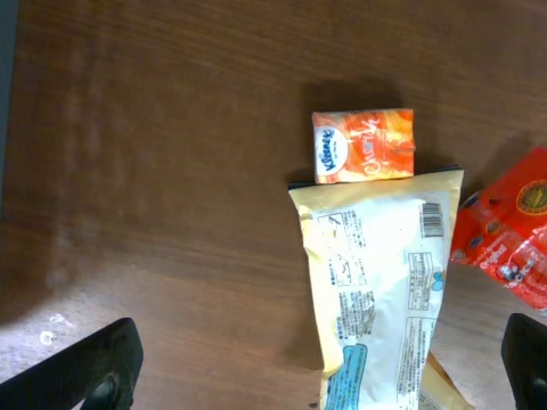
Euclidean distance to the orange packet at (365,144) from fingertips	198 millimeters.
